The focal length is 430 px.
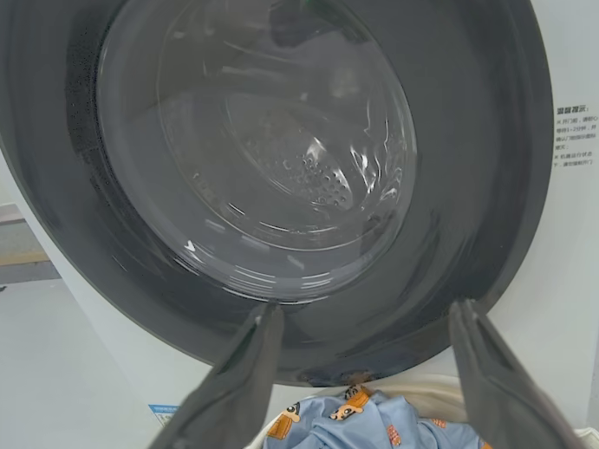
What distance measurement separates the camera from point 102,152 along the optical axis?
47.3 cm

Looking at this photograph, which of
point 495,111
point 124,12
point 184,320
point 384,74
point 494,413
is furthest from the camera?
point 184,320

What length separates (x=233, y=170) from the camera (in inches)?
19.06

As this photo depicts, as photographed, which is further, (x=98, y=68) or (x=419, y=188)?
(x=98, y=68)

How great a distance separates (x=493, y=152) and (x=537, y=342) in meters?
0.231

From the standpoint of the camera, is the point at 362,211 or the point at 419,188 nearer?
the point at 419,188

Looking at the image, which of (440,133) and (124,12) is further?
(124,12)

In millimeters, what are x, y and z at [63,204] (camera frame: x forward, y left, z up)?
(469, 235, 19)

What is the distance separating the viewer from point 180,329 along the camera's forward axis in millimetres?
505

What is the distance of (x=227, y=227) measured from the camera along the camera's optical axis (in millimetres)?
507

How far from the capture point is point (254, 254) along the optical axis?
0.507 metres

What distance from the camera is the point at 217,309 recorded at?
1.614 ft

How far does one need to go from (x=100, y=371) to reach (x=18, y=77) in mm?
841

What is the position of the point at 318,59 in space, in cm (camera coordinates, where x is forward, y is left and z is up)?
(38.5, -1.7, 14.3)

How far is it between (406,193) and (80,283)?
0.432 meters

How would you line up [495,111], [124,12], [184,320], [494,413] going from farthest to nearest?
[184,320], [124,12], [495,111], [494,413]

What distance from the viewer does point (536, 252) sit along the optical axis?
36.7 cm

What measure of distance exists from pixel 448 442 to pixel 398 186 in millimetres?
284

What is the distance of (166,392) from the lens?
63.2cm

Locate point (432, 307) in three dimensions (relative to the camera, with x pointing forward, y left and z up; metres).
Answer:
(0.379, -0.121, -0.077)

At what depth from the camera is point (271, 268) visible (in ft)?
1.653

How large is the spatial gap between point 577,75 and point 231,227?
37.0cm

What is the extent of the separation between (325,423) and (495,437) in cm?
38.2
